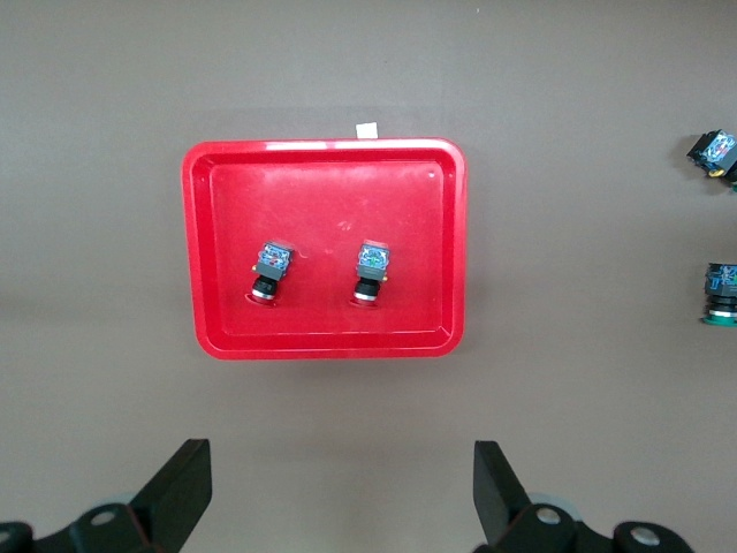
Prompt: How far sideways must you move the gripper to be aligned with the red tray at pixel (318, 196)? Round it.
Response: left 6cm

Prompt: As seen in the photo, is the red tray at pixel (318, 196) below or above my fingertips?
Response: above

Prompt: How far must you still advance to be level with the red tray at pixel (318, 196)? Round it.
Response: 39cm

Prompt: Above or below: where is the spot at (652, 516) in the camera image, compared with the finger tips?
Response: below

